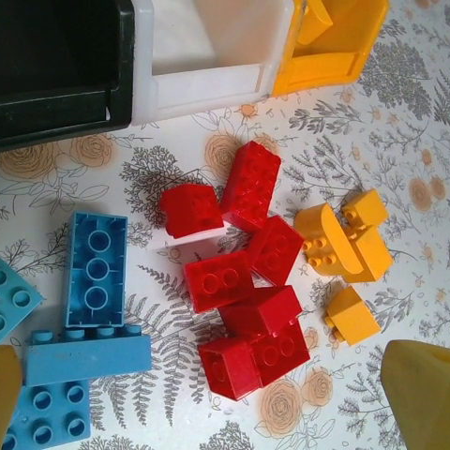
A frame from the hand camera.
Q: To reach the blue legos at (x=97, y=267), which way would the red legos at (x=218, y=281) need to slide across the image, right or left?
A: left
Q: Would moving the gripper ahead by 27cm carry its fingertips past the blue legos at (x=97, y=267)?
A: yep
